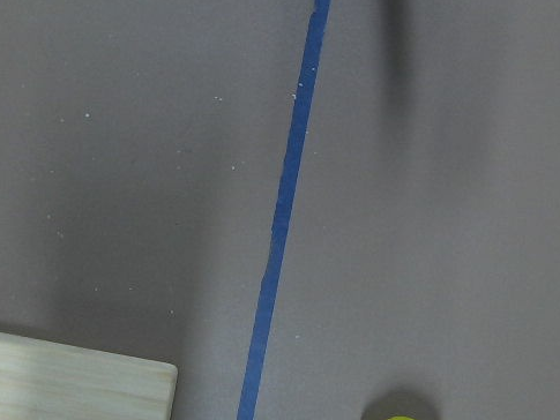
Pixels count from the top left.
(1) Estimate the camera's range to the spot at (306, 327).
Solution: around 12.8 inches
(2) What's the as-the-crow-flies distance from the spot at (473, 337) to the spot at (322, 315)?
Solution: around 3.7 inches
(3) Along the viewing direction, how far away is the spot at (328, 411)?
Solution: around 12.8 inches
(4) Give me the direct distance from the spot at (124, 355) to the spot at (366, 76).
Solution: around 8.7 inches
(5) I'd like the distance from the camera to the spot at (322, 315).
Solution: around 12.7 inches
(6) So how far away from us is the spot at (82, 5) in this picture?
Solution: around 12.7 inches
